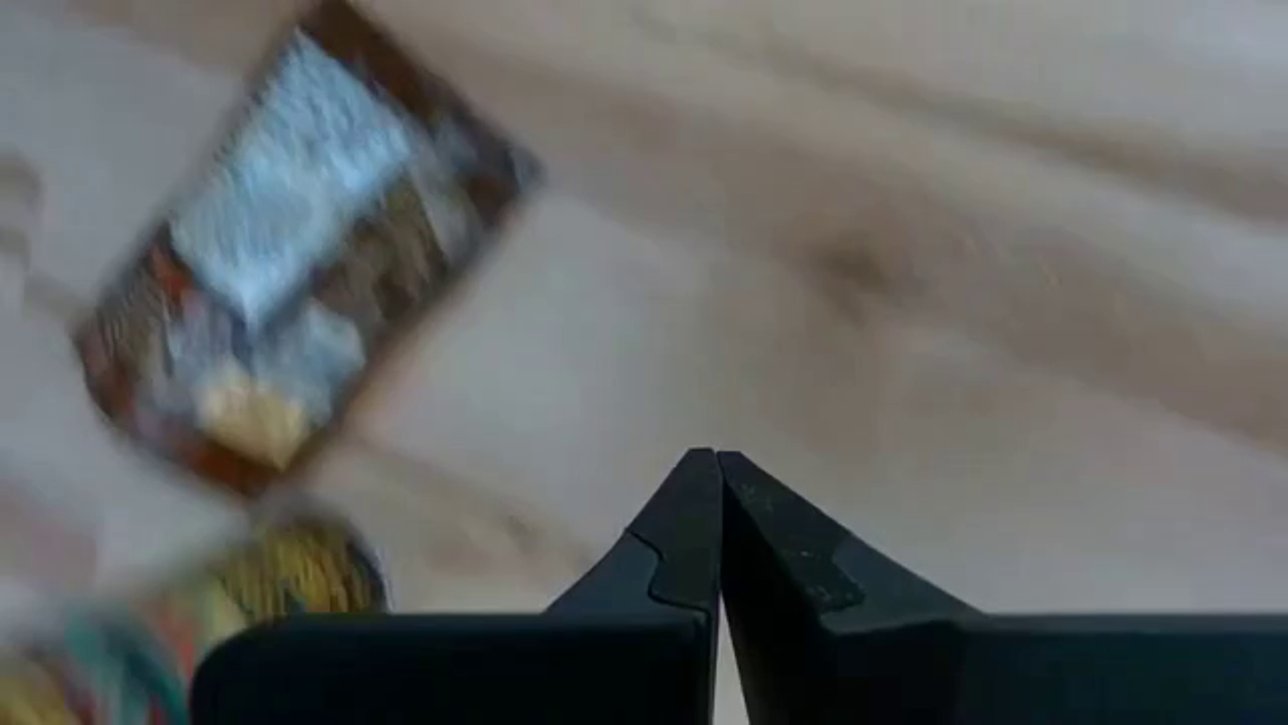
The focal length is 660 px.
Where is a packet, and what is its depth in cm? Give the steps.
Location: (302, 262)
Edges: (137, 439), (438, 77)
Apparent span = √((438 − 137)² + (439 − 77)²) = 471 px
Real span ≈ 13.5 cm
Distance from the camera = focal length × real span ÷ apparent span = 660 × 13.5 ÷ 471 = 18.9 cm
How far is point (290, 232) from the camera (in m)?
0.18
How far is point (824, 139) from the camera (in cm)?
15.5
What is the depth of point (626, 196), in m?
0.17
